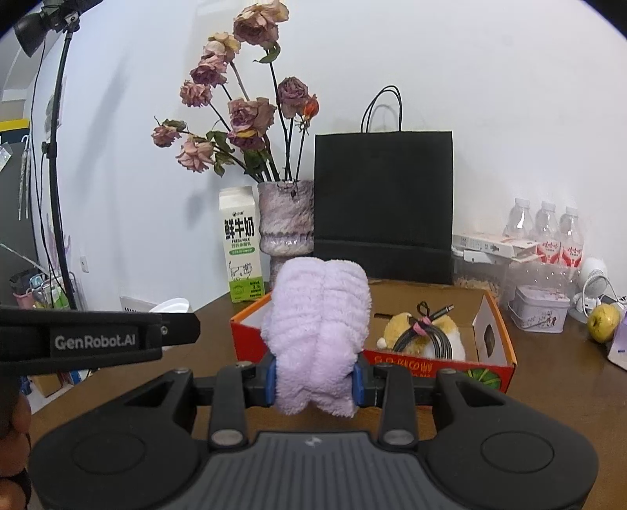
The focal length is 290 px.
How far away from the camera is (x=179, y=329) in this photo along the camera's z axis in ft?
0.401

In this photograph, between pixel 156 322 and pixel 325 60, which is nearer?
pixel 156 322

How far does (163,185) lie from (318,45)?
620mm

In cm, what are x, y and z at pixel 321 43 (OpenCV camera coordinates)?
(1.7, -54.9, 50.2)

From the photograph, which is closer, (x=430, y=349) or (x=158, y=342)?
(x=158, y=342)

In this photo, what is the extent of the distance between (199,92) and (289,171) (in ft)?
0.830

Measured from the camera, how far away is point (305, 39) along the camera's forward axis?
51.0cm

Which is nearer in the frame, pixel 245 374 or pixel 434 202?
pixel 245 374

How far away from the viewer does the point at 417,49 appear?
0.435 meters

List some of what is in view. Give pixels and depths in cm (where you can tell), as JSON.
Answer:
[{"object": "coiled black cable", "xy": [425, 337]}, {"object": "small yellow plush toy", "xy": [451, 339]}, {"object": "folded lilac fleece cloth", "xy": [319, 334], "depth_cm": 12.0}, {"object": "orange cardboard box", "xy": [494, 365]}]

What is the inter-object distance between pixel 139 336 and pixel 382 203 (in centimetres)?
45.1

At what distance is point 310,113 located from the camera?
1.200ft

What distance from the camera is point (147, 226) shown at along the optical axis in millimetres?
878

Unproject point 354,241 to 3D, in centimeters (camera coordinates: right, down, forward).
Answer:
(7.2, -7.4, 51.5)

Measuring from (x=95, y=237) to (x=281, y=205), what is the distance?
1.099 m

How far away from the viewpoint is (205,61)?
14.04 inches

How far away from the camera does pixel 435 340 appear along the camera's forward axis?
0.304 metres

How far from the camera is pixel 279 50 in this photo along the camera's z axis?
31.7 cm
